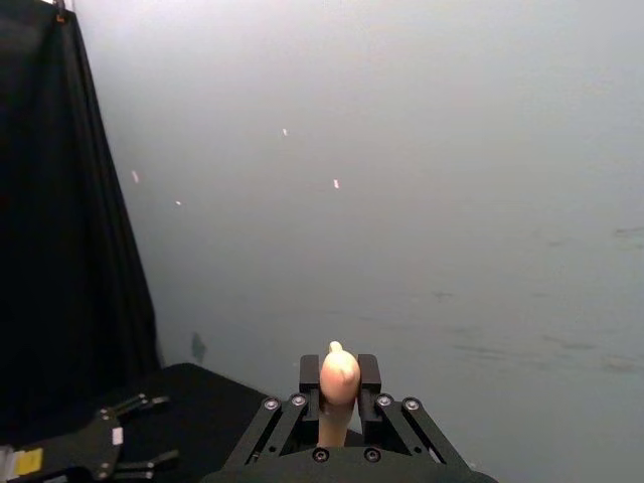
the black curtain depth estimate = 94.1 centimetres.
